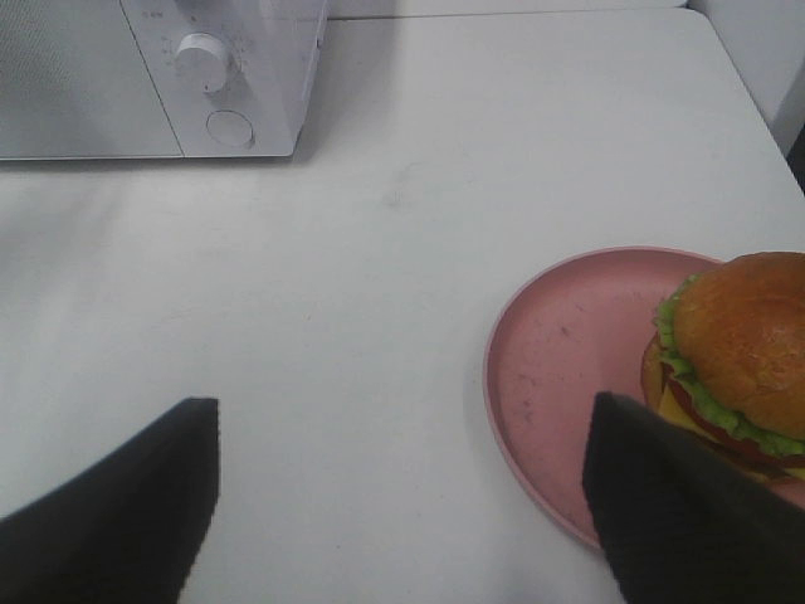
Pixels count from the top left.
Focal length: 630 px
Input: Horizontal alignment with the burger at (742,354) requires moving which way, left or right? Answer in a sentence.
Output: Measured against the claw, the burger at (742,354) lies right.
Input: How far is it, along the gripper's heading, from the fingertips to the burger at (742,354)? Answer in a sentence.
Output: The fingertips would draw even with the burger at (742,354) after a forward move of 5.2 in.
